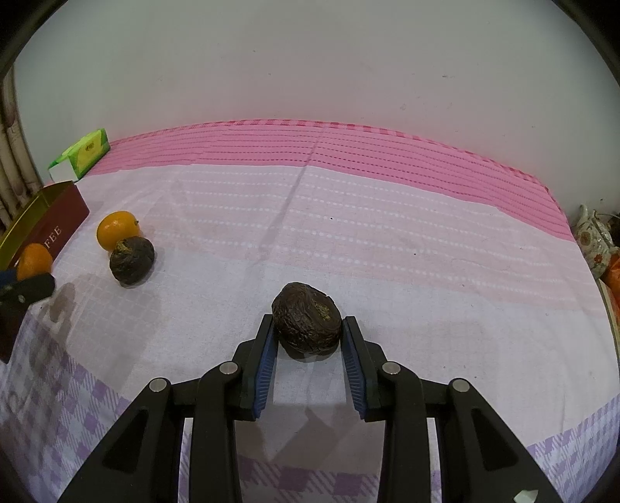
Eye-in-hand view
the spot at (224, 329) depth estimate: 127 millimeters.
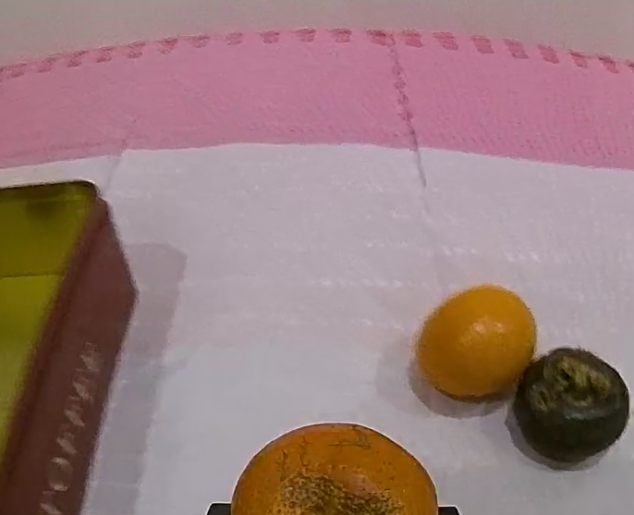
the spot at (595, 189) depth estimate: 271 millimeters.
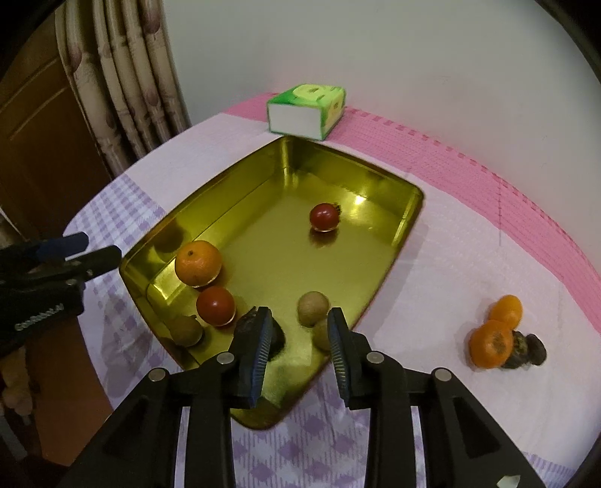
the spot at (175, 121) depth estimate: 790 millimeters.
